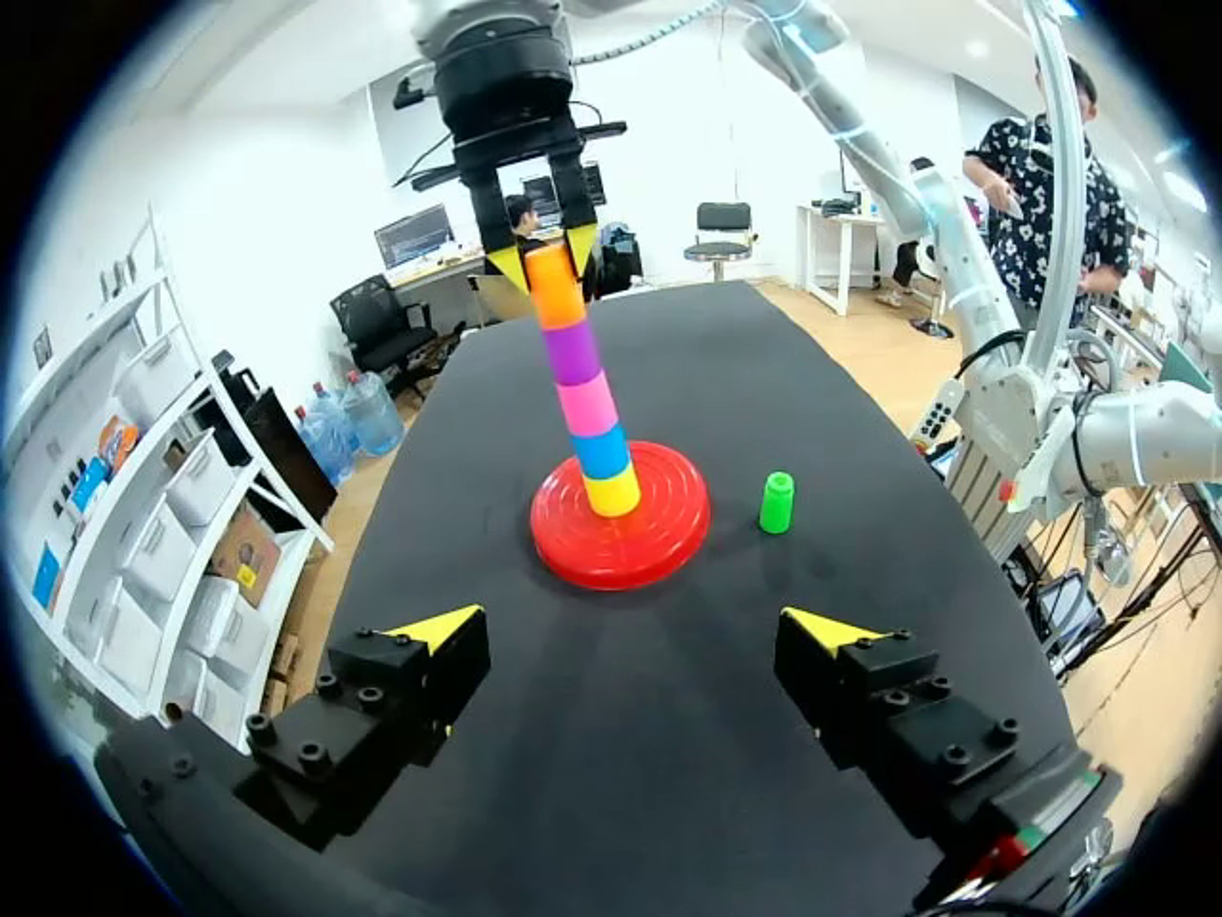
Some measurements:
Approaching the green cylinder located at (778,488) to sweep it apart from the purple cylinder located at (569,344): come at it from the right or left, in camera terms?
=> left
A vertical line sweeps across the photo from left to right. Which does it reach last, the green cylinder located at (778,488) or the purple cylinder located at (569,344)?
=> the green cylinder
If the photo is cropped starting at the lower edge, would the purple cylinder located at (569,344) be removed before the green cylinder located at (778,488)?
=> no
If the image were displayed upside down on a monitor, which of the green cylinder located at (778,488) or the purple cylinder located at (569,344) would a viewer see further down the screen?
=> the purple cylinder
